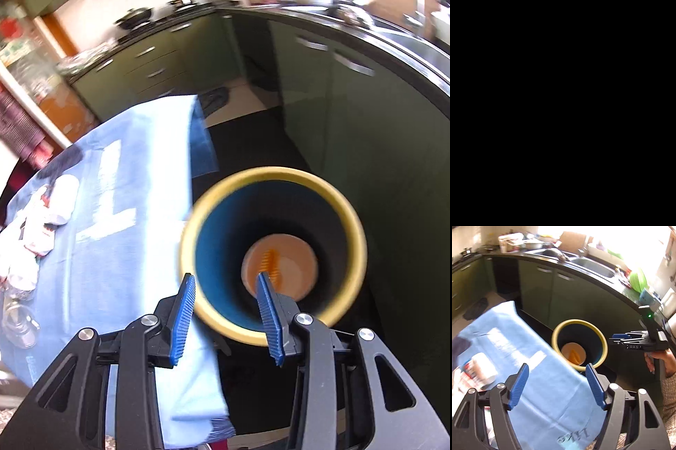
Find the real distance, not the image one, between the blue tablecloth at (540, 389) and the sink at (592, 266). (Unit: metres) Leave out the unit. 1.048
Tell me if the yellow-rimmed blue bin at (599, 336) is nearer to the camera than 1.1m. Yes
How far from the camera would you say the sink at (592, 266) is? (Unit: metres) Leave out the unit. 0.816
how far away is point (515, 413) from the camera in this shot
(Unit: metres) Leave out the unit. 0.198
